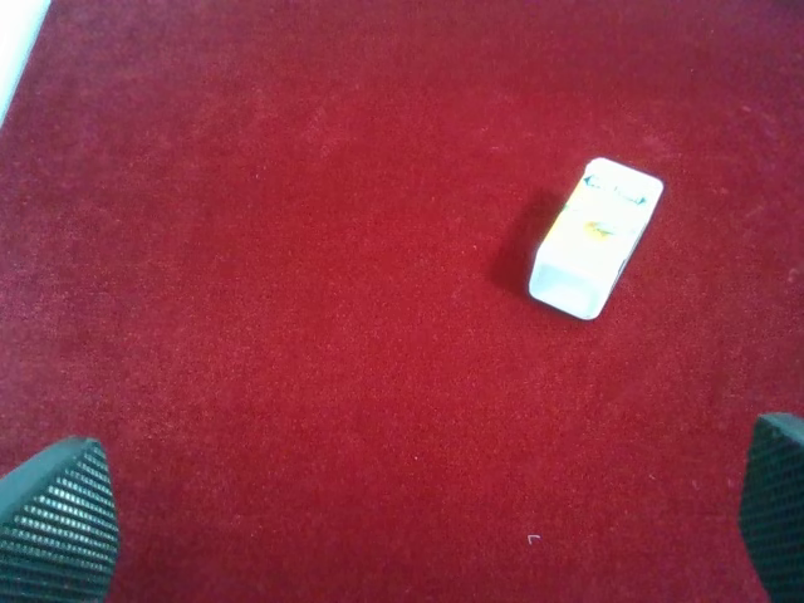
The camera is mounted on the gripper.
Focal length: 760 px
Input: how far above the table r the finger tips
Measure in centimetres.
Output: ~24.2 cm
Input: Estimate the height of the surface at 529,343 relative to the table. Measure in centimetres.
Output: ~0.0 cm
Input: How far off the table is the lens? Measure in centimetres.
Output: ~35.8 cm
